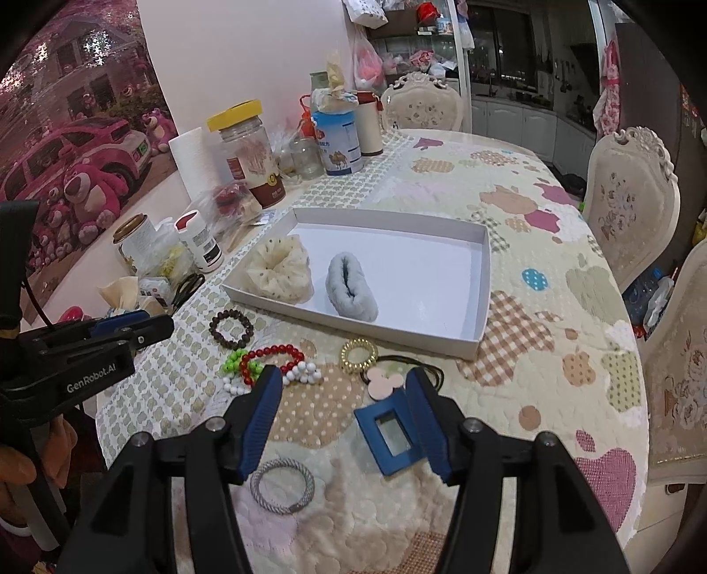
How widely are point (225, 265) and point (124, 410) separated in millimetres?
298

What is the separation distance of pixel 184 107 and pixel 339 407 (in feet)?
2.222

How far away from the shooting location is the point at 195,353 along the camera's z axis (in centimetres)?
32.5

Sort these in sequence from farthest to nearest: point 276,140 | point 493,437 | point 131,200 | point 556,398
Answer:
point 276,140, point 131,200, point 556,398, point 493,437

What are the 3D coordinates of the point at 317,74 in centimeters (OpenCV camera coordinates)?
(-6.8, -65.2, 56.9)

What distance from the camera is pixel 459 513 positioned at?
44 mm

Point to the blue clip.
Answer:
(391, 435)

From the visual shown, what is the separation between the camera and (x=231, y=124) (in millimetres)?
422

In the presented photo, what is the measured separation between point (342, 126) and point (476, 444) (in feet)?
2.121

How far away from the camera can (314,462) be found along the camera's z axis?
211mm

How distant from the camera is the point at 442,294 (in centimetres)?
31.1

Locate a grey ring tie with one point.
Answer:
(283, 486)

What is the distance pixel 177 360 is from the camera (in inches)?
12.61

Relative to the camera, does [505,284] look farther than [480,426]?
Yes

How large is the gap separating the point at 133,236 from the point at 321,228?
1.121ft

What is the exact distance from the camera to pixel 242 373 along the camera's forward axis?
0.876ft

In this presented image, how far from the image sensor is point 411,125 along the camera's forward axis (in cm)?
125.6

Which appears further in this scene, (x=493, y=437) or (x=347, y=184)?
(x=347, y=184)

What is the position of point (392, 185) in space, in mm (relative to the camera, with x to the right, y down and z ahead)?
(110, -248, 534)
